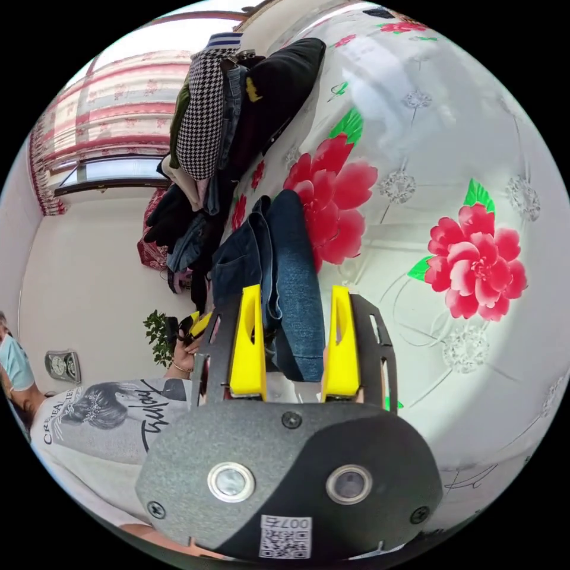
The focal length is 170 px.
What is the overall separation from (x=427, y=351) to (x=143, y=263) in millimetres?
2070

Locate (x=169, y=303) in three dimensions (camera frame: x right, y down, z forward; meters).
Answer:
(-1.176, 0.126, 1.418)

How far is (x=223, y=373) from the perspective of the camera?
6.5 cm

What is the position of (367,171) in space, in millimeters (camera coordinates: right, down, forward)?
(85, -125, 138)

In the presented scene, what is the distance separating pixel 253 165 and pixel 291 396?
0.592 metres

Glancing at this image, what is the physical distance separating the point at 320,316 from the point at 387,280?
8.2 cm

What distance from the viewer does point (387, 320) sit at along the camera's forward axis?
0.435 ft

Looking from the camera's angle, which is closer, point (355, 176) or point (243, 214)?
point (355, 176)

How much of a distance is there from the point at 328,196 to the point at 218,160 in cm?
39.7

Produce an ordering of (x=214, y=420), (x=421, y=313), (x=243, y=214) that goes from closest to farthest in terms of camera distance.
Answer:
(x=214, y=420), (x=421, y=313), (x=243, y=214)

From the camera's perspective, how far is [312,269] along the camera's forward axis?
198 mm

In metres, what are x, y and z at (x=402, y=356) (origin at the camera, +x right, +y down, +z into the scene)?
(0.098, 0.056, 0.116)

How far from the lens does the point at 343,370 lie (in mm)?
66

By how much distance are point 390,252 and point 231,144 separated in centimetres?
47.8

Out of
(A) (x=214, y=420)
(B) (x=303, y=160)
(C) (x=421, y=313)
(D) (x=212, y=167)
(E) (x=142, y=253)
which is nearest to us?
(A) (x=214, y=420)

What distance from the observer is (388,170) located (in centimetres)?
11.9

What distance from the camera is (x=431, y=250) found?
3.85 inches

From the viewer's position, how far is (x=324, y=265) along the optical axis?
0.199 meters

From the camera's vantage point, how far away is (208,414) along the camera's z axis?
1.74 inches

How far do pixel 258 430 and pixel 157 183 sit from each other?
6.340 feet

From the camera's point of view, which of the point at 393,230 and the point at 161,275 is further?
the point at 161,275

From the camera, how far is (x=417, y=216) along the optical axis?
0.341ft

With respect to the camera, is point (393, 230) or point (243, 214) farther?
point (243, 214)
